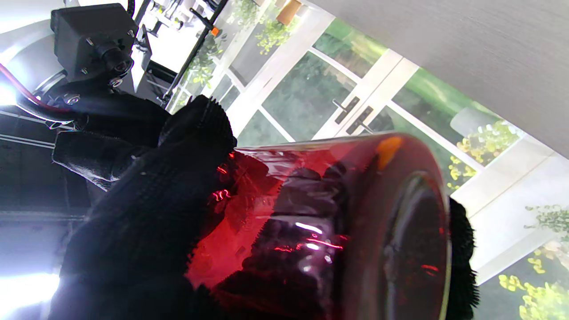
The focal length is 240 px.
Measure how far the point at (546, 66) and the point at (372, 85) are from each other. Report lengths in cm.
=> ~31.3cm
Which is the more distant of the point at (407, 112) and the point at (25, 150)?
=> I think the point at (25, 150).
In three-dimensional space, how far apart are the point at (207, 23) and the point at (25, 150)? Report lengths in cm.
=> It's about 278.4cm.
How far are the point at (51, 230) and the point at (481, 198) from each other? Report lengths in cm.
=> About 292.4cm, straight-line.
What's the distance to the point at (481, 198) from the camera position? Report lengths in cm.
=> Approximately 40.7cm.
